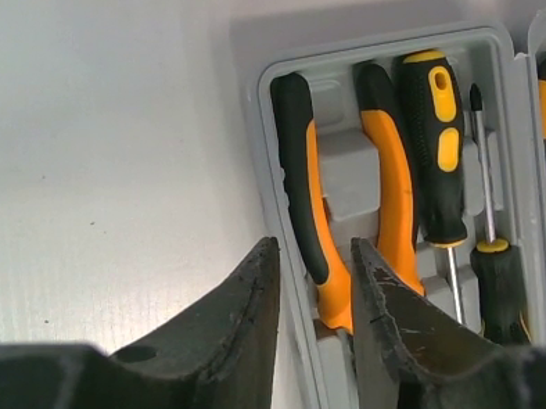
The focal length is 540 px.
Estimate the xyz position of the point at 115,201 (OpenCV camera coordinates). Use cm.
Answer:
(-5.9, -0.1, 21.0)

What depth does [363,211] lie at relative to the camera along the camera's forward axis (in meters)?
0.220

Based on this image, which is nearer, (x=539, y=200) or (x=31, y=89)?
(x=31, y=89)

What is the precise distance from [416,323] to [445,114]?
146 mm

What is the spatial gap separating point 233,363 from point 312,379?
16.7 cm

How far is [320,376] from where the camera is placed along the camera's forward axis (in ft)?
0.742

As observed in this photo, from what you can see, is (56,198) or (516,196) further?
(516,196)

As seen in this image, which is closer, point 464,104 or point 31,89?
point 31,89

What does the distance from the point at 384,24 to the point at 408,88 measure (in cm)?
3.5

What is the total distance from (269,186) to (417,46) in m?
0.083

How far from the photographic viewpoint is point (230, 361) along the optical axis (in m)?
0.071

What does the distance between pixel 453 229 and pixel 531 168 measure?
0.163ft

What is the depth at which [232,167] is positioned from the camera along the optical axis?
0.722 ft

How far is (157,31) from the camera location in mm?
203

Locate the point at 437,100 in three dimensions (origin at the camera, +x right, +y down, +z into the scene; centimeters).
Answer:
(6.6, -4.2, 21.2)

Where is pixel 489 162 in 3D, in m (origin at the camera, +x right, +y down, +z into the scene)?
(0.098, -0.019, 0.236)

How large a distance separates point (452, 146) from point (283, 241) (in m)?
0.081

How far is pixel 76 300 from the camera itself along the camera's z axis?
0.212m

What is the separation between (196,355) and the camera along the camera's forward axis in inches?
2.94

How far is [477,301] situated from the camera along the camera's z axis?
0.808ft

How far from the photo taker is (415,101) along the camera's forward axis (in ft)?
0.703
